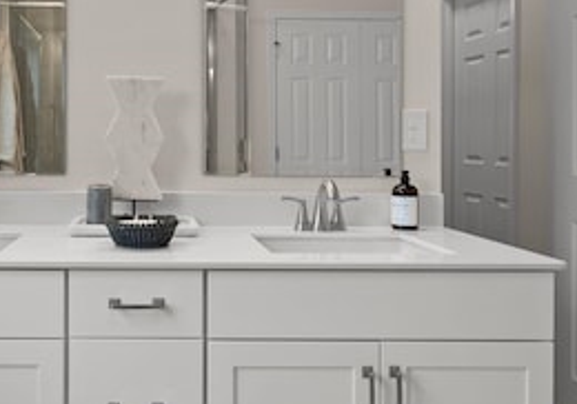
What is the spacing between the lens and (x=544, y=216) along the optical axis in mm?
3639

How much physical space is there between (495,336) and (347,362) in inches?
12.2

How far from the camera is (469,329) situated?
1822mm

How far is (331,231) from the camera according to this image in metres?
2.32

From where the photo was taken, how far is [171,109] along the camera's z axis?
2.37m

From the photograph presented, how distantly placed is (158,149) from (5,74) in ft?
1.61

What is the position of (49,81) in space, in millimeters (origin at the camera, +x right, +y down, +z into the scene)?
(-685, -348, 2301)

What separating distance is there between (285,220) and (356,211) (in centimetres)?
21

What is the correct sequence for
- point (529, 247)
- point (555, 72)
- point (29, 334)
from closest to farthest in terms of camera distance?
point (29, 334) → point (555, 72) → point (529, 247)

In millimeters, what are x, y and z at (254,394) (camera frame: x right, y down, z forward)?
(-77, 398, 1764)

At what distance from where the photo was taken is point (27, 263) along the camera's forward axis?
5.46 feet

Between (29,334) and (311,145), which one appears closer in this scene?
(29,334)

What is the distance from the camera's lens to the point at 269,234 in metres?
2.25

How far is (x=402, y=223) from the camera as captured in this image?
2361 millimetres

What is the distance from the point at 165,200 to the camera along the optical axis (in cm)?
237

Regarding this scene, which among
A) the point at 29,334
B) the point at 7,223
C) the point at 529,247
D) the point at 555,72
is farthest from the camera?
the point at 529,247

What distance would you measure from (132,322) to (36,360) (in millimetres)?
214

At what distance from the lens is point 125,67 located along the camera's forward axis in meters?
2.35

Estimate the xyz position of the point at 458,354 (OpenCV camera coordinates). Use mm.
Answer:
(338, 310, 1819)

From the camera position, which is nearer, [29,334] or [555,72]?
[29,334]

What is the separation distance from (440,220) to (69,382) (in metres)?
1.22

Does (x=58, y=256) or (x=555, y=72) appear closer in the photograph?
(x=58, y=256)

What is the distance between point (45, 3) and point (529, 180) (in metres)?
2.25
